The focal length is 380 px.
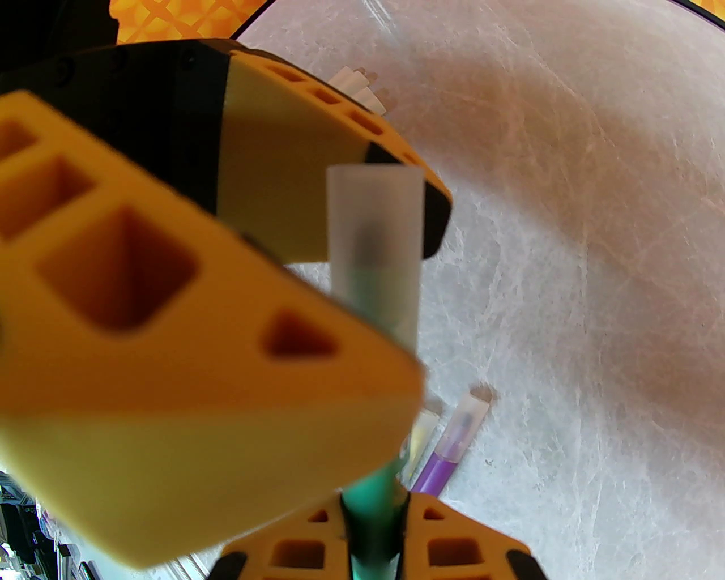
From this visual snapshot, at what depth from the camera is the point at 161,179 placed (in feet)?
0.286

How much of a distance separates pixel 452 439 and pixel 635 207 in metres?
0.168

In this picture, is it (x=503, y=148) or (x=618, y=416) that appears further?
(x=503, y=148)

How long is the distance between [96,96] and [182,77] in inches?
0.98

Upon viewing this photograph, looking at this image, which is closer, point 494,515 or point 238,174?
point 238,174

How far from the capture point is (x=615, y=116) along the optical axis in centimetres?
17.9

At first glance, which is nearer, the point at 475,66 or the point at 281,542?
the point at 281,542

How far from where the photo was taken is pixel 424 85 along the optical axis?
0.248m

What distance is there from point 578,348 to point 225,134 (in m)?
0.184

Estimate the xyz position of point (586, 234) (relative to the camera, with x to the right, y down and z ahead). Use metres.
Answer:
(0.122, -0.043, 0.182)

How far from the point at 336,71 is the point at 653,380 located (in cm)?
34.4

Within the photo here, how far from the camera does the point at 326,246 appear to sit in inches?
3.46

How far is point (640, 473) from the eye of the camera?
5.66 inches

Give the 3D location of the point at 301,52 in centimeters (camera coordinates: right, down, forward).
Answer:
(-7.0, -27.7, 32.8)

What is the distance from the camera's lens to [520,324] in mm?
192

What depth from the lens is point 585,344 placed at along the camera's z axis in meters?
0.173

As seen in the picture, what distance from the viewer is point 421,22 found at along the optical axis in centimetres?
26.5
